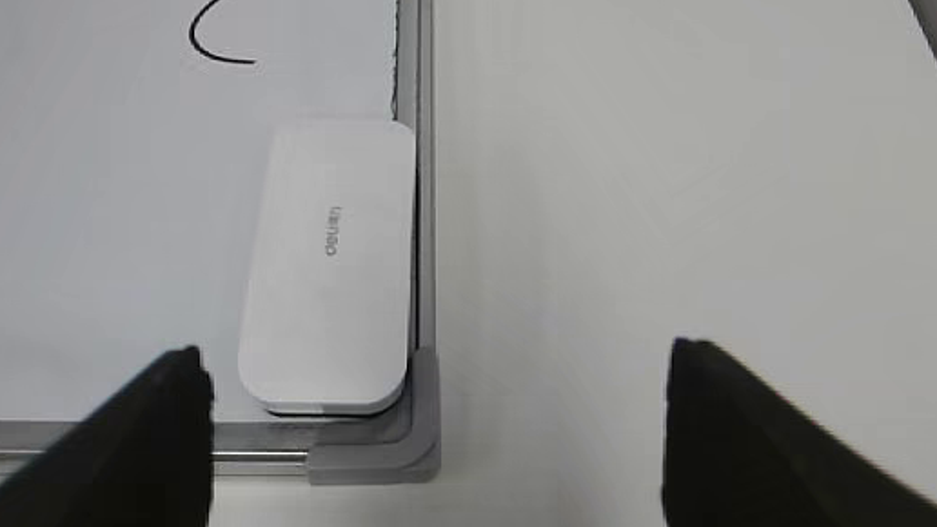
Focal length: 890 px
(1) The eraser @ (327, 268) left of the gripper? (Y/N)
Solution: Y.
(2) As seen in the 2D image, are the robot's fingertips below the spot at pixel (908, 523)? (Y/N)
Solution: N.
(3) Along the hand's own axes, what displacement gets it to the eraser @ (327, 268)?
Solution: Left 3.9 cm; down 8.6 cm; forward 20.6 cm.
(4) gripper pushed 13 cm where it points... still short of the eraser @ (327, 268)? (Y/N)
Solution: Y.
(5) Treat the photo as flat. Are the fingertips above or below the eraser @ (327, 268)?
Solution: Below.
